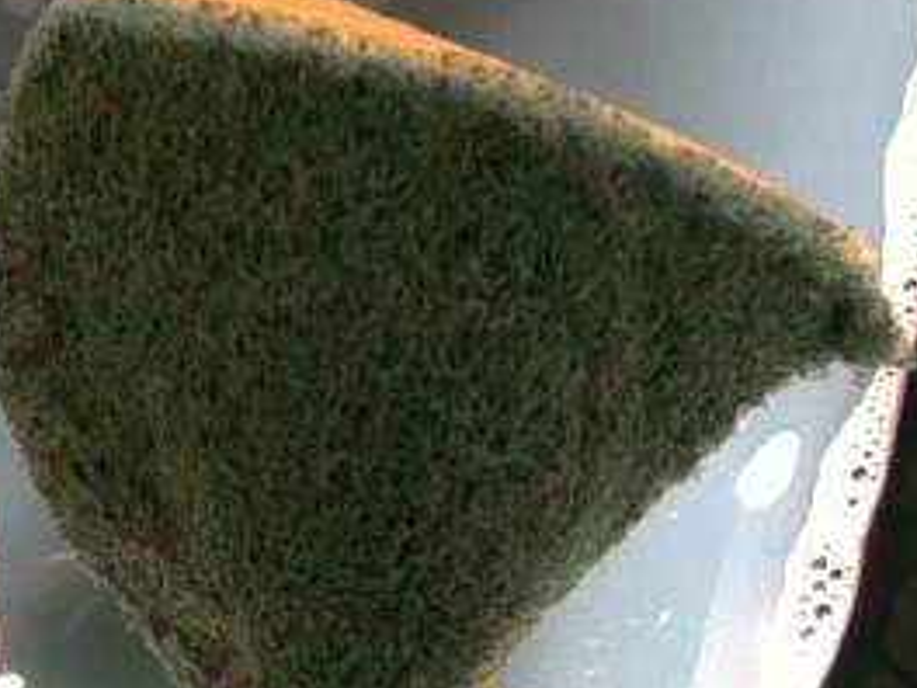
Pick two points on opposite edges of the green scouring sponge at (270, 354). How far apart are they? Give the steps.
True span ~ 5.5 cm
Opposite edges: (4, 136), (565, 596)
Apparent span = sqrt((565 - 4)**2 + (596 - 136)**2) = 725 px
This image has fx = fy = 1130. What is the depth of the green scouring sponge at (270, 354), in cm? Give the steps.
Distance from the camera = focal length * true span / apparent span = 1130 * 5.5 / 725 = 8.6 cm
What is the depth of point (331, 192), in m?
0.078
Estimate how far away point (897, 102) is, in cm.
13.7
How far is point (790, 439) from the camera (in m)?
0.146
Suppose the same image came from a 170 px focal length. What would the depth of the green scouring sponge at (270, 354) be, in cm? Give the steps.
Distance from the camera = focal length * true span / apparent span = 170 * 5.5 / 725 = 1.3 cm
